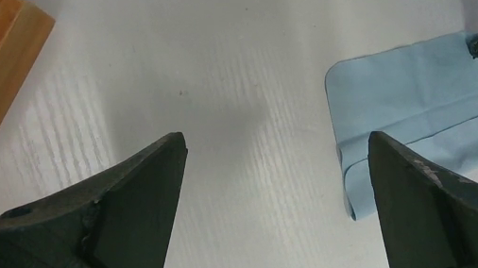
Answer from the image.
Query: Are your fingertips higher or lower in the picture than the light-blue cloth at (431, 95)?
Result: lower
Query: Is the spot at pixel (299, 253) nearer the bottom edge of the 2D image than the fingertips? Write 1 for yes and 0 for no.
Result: 1
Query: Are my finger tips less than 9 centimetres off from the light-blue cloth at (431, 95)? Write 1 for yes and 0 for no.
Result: 0
